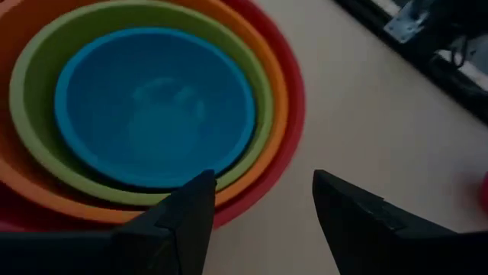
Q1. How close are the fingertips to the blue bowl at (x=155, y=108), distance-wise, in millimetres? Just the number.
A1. 185

